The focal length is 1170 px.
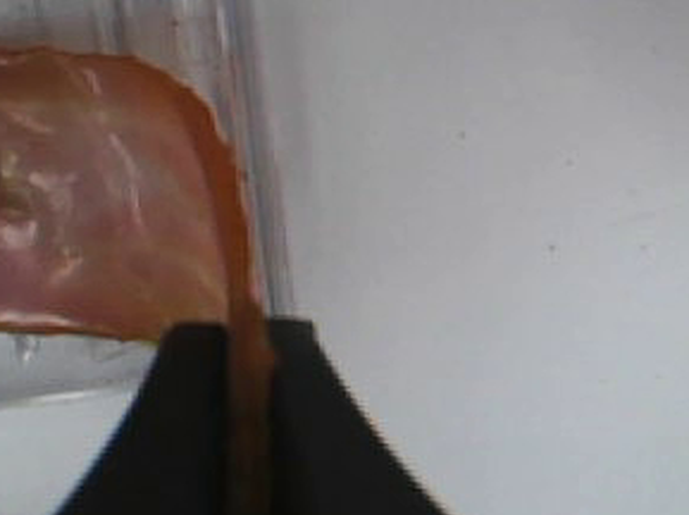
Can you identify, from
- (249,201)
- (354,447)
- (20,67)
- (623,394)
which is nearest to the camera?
(354,447)

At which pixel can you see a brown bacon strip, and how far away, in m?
[34,215], 0.161 m

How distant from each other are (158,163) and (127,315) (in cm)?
2.3

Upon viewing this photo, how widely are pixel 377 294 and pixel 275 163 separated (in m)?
0.03

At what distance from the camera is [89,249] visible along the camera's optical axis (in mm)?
163

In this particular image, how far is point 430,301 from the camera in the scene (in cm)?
18.8

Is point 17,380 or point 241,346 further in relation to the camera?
point 17,380

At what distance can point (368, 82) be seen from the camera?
6.73 inches

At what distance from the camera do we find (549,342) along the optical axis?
0.637ft

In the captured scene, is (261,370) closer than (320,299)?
Yes

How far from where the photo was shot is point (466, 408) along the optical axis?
0.20 m

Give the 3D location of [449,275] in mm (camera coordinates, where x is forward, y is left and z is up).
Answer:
(186, -16, -3)

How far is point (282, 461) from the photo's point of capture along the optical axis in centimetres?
9.3

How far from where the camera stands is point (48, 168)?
159mm

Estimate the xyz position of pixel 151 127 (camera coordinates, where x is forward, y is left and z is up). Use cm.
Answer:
(15.7, 2.6, 1.7)

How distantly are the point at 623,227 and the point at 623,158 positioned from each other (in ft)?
0.04

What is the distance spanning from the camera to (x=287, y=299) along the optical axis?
18.4 centimetres

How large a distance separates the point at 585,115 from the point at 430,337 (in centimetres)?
4.2
